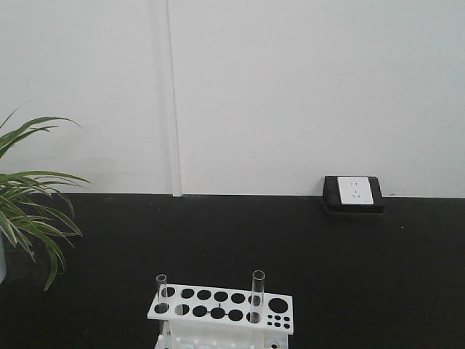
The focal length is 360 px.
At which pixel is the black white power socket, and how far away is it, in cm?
(342, 194), 98.7 cm
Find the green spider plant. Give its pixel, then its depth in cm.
(29, 199), 80.4 cm
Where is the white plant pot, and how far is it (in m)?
(2, 237), 0.702 m
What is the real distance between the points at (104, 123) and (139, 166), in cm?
15.0
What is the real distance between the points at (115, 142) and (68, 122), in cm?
13.7
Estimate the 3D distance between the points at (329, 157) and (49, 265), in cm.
76.0
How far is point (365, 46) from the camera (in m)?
0.893
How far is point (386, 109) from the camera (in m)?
0.960
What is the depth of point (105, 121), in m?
0.995
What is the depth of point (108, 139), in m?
1.016
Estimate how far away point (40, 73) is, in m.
0.941
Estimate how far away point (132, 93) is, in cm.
95.7
